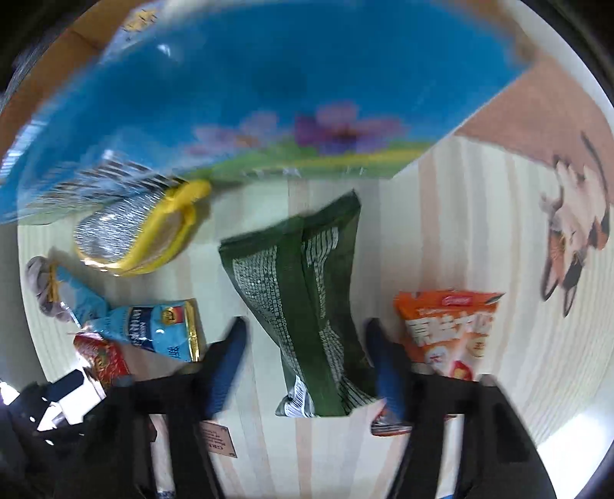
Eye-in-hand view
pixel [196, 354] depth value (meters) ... 0.145
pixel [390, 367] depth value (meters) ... 0.081
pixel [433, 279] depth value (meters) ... 0.142
